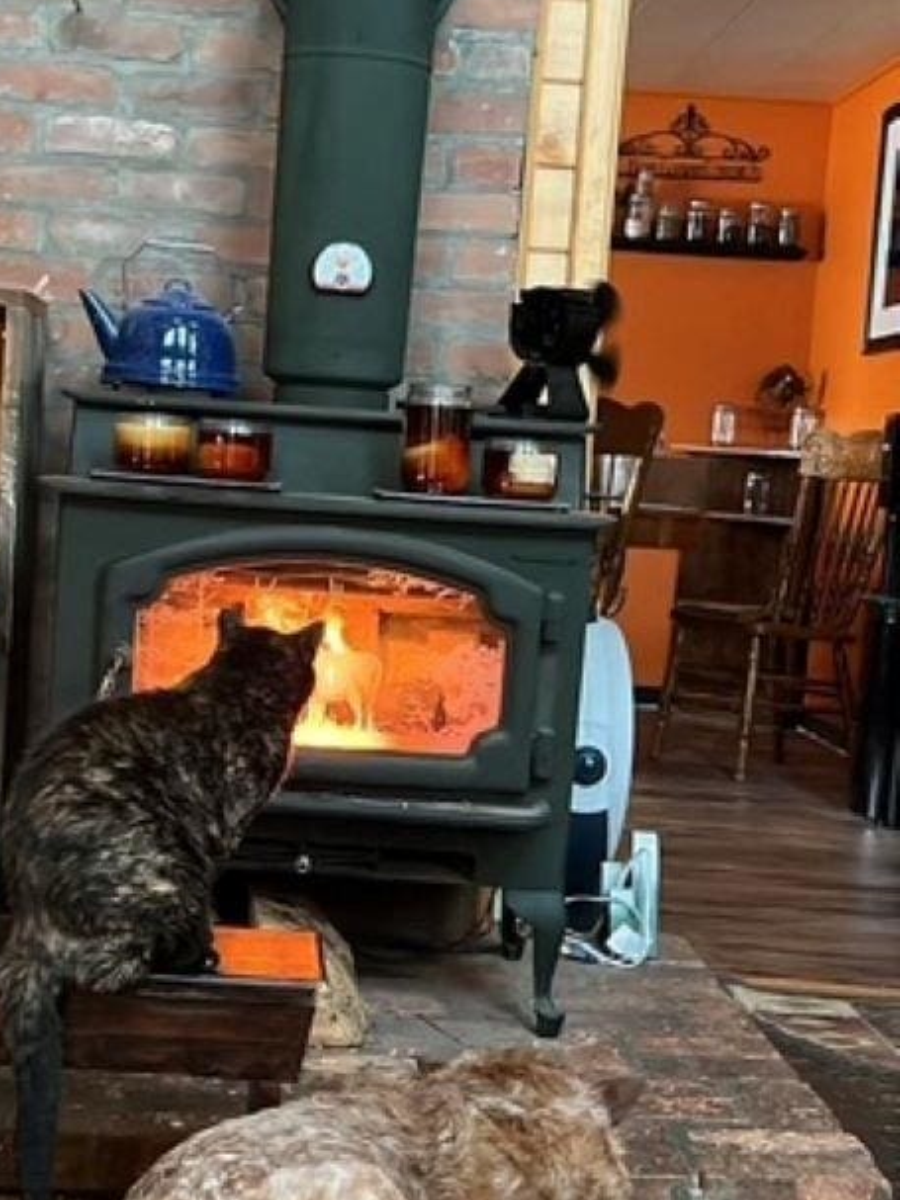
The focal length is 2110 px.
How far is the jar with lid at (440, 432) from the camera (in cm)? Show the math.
Opposite edges: (436, 384), (436, 495)
Real size ≈ 16.2 cm
Apparent size = 495 - 384 = 111 px
Depth = focal length × real size / apparent size = 2110 × 16.2 / 111 = 307.9 cm
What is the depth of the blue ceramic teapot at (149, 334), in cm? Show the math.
Opposite edges: (95, 341), (236, 341)
Real size ≈ 21.5 cm
Apparent size = 236 - 95 = 141 px
Depth = focal length × real size / apparent size = 2110 × 21.5 / 141 = 321.7 cm
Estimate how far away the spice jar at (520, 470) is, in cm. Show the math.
Opposite edges: (483, 470), (559, 470)
Real size ≈ 11.3 cm
Apparent size = 559 - 483 = 76 px
Depth = focal length × real size / apparent size = 2110 × 11.3 / 76 = 313.7 cm
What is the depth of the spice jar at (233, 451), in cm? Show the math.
Opposite edges: (196, 451), (270, 451)
Real size ≈ 10.9 cm
Apparent size = 270 - 196 = 74 px
Depth = focal length × real size / apparent size = 2110 × 10.9 / 74 = 310.8 cm
